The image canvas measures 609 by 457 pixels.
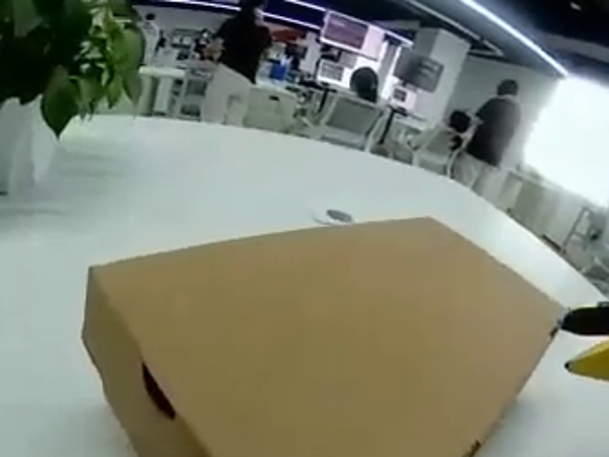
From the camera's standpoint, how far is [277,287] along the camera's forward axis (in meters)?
0.162

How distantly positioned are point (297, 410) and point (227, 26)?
109.16 inches

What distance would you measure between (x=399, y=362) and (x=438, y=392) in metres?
0.019

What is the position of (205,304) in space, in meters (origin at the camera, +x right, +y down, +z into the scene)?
(-0.038, 0.028, 0.141)

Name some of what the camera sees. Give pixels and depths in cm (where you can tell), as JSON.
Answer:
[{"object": "potted green plant", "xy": [15, 66]}, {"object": "closed brown cardboard shoe box", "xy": [317, 386], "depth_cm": 11.7}]

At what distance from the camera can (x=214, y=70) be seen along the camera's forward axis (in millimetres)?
2523

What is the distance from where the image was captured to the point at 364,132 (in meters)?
2.763

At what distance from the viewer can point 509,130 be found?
291.3 cm

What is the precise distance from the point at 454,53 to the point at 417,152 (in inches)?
122.27

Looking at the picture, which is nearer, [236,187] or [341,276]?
[341,276]

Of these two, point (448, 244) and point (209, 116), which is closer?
point (448, 244)

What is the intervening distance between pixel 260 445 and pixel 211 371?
3.0cm

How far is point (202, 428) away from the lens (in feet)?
0.308

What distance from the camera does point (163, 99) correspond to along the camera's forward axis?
307.4 cm

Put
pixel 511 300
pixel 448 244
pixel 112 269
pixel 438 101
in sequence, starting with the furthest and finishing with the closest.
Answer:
pixel 438 101
pixel 448 244
pixel 511 300
pixel 112 269

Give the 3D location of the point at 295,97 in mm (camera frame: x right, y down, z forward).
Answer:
(-80, -1054, 2960)

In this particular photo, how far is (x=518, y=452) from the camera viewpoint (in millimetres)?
222

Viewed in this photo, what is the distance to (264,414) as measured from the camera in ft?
0.337
